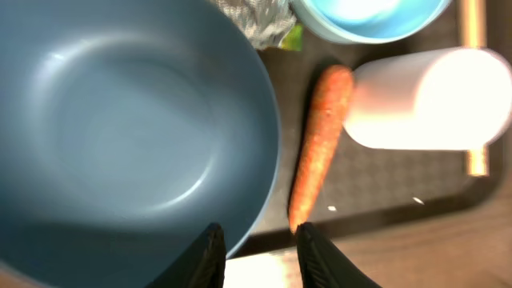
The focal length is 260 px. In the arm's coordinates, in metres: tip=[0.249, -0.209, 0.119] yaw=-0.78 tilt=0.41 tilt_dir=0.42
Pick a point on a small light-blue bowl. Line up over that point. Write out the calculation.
Small light-blue bowl: at (382, 28)
Where the gripper would land: (236, 181)
Gap right in the picture: about 0.107 m
Gap up in the picture: about 0.113 m
Picture right, in the arm's axes = (cos(yaw), sin(yaw)) = (cos(-0.78), sin(-0.78)) = (0.711, -0.703)
Picture up, in the arm's axes = (-sin(yaw), cos(yaw)) = (0.703, 0.711)
Move = gap right * picture right + gap up * picture up = 0.107 * (0.711, -0.703) + 0.113 * (0.703, 0.711) = (0.156, 0.005) m
New position = tip + move = (0.249, -0.209) + (0.156, 0.005) = (0.405, -0.204) m
Length of the move = sqrt(0.156^2 + 0.005^2) = 0.156 m
Lined up before the move (within 0.02 m)? 0.156 >= 0.02, so no
